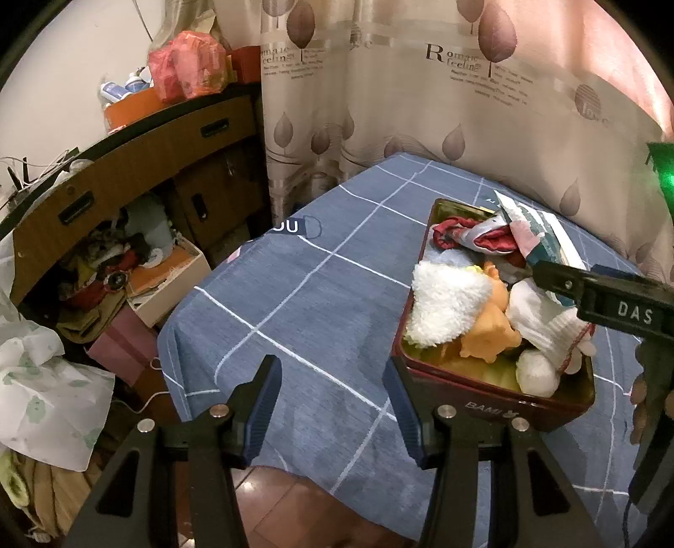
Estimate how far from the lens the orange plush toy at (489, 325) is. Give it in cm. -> around 16.3 centimeters
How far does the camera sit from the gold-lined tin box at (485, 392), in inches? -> around 5.2 inches
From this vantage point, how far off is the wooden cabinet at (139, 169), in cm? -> around 42.5 centimeters
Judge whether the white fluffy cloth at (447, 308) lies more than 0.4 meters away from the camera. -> no
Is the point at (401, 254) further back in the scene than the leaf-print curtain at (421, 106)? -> no
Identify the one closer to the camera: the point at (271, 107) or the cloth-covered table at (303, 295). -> the cloth-covered table at (303, 295)
